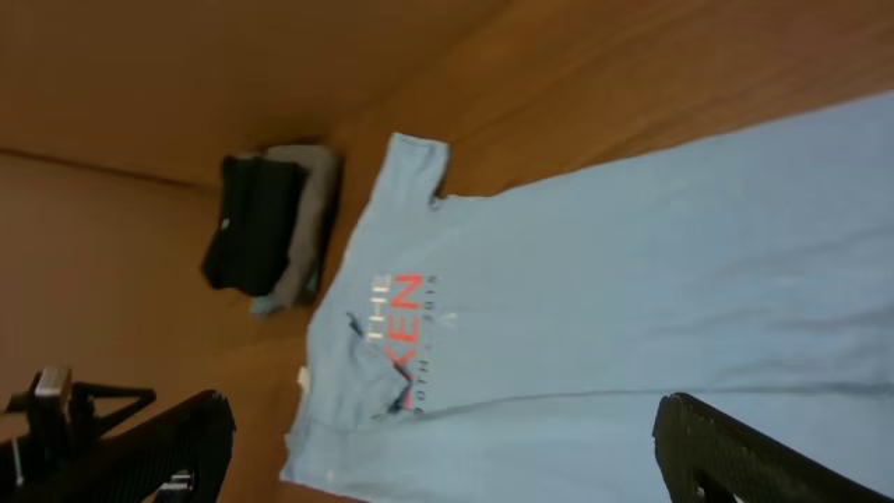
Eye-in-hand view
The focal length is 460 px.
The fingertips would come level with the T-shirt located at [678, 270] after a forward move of 9.8 inches.
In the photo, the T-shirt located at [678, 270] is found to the right of the gripper.
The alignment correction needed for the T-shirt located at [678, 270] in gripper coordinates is 7.3 inches to the right and 3.6 inches down.
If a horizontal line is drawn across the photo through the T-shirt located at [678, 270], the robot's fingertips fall below it.
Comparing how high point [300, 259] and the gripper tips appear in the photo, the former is higher.
